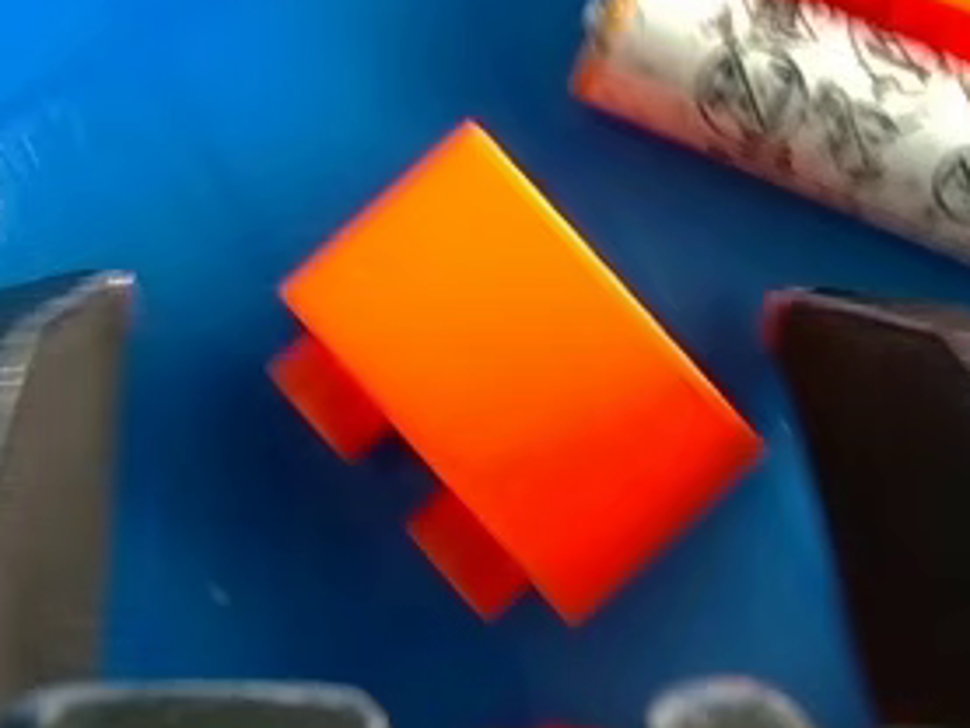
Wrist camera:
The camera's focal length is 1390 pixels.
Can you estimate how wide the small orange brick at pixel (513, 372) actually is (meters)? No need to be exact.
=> 0.02 m, roughly.
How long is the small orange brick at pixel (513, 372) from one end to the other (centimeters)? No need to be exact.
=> It's about 3 cm long.
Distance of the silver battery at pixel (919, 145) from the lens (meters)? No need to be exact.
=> About 0.10 m.
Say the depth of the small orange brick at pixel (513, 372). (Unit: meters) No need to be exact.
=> Depth: 0.10 m.
